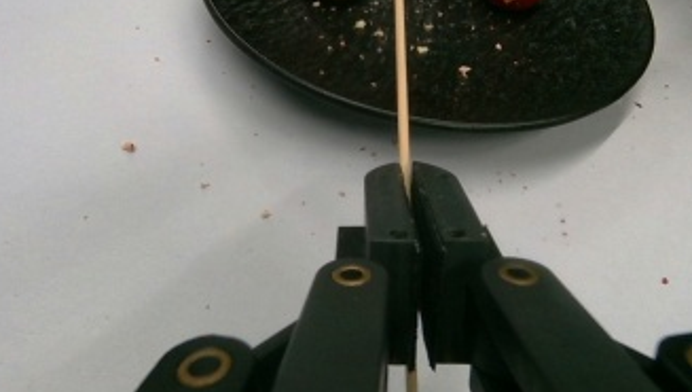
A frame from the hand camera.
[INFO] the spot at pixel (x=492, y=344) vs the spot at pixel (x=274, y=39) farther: The spot at pixel (x=274, y=39).
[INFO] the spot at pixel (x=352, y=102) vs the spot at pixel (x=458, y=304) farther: The spot at pixel (x=352, y=102).
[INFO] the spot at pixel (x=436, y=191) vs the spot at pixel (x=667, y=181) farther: The spot at pixel (x=667, y=181).
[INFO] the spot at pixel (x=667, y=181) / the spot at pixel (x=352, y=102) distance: 129 millimetres.
